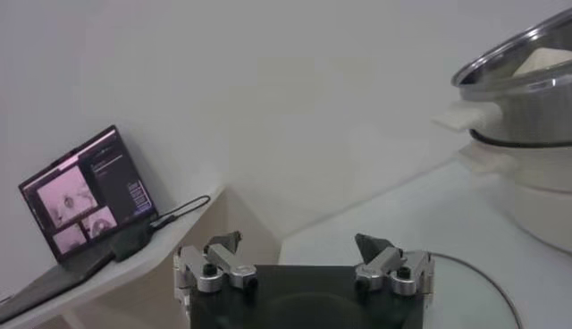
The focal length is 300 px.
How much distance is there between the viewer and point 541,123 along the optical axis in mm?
267

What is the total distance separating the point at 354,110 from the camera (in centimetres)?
65.4

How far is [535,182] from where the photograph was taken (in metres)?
0.310

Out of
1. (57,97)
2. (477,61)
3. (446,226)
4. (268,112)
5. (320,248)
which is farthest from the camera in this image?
(57,97)

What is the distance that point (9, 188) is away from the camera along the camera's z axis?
0.804m

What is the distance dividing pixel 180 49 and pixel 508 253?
2.328ft

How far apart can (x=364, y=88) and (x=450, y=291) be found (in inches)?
16.81

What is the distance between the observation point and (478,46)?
1.947ft

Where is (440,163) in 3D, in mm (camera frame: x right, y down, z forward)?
(347, -6, 664)

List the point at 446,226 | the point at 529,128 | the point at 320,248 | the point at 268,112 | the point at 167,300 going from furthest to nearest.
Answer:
the point at 167,300, the point at 268,112, the point at 320,248, the point at 446,226, the point at 529,128

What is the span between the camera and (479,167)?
33.7 centimetres

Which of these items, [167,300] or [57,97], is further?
[167,300]

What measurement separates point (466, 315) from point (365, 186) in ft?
1.265

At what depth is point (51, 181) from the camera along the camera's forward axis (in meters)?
0.760

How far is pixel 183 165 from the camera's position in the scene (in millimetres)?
735

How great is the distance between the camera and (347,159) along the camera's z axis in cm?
68.4

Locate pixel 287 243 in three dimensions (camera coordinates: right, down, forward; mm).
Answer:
(0, 190, 721)

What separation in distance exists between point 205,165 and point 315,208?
294 millimetres

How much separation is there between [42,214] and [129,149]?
0.309m

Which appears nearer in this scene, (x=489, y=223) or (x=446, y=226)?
(x=489, y=223)

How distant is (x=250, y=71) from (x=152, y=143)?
307 millimetres

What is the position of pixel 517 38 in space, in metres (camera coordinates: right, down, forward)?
(0.322, -0.177, 0.406)

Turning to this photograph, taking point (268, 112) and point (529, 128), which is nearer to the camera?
point (529, 128)
